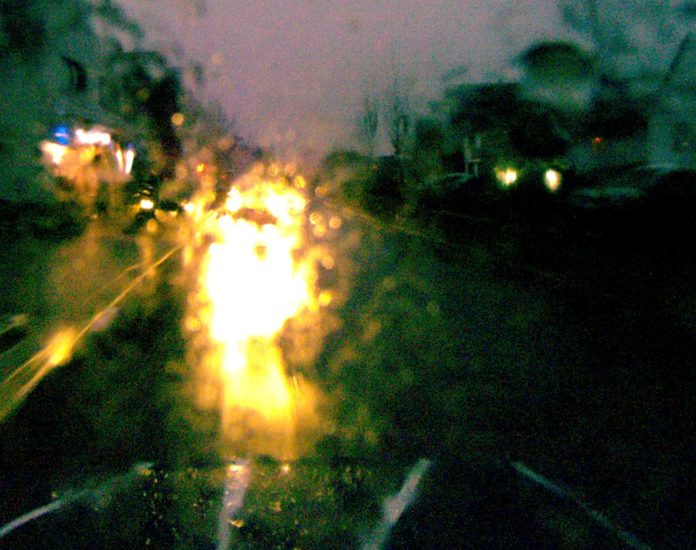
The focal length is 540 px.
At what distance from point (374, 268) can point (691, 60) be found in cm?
2377

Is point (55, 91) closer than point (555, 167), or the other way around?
point (55, 91)

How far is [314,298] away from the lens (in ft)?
27.7

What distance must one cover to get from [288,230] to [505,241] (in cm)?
719

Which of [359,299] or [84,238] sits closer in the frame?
[359,299]

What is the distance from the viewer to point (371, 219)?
76.5ft

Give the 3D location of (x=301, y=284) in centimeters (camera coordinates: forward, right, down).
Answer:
(978, -88, 16)

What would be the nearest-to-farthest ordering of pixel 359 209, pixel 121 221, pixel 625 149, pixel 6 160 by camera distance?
pixel 6 160 → pixel 121 221 → pixel 359 209 → pixel 625 149

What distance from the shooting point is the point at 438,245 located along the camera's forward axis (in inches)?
570

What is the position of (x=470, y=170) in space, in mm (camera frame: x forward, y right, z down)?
(59896, 12612, -11256)

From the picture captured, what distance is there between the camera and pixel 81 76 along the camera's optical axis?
58.4 feet

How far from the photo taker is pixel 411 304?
325 inches

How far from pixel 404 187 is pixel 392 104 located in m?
4.19

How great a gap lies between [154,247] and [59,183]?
18.3ft

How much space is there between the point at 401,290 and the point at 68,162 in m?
15.5

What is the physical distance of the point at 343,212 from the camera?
2902 cm

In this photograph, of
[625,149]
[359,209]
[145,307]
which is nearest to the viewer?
[145,307]

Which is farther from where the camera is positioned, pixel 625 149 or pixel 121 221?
pixel 625 149

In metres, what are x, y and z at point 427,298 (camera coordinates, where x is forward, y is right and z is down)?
(8.70, 1.11, 0.32)

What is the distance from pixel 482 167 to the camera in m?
56.2

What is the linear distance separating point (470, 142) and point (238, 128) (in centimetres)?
2749

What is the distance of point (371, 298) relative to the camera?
339 inches

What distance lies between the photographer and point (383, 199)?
954 inches
